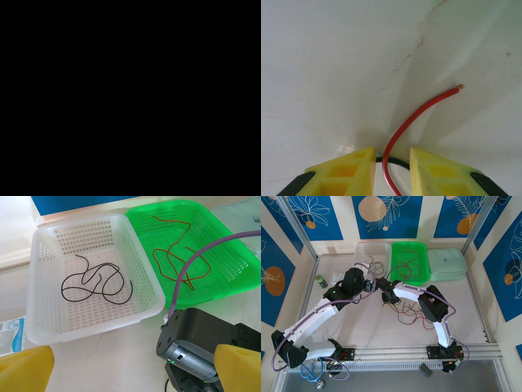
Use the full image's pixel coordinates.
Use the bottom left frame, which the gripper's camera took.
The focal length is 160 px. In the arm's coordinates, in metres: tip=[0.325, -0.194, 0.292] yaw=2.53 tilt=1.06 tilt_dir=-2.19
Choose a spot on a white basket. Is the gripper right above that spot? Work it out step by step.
White basket: pixel (41, 298)
Spot straight below the gripper: (131, 391)
Offset right in the picture ≈ -0.194 m
Offset up in the picture ≈ 0.165 m
Picture right, in the arm's axes = (cos(yaw), sin(yaw)) = (cos(2.53), sin(2.53)) = (-0.819, 0.574)
Picture up, in the arm's axes = (-sin(yaw), cos(yaw)) = (-0.574, -0.819)
Move = offset right × picture right + offset up × picture up = -0.194 × (-0.819, 0.574) + 0.165 × (-0.574, -0.819) = (0.064, -0.246) m
New position = tip + move = (0.325, -0.194) + (0.064, -0.246) = (0.389, -0.440) m
Length of the move = √(0.064² + (-0.246)²) = 0.254 m
Lined up (within 0.02 m)? 0.254 ≥ 0.02, so no
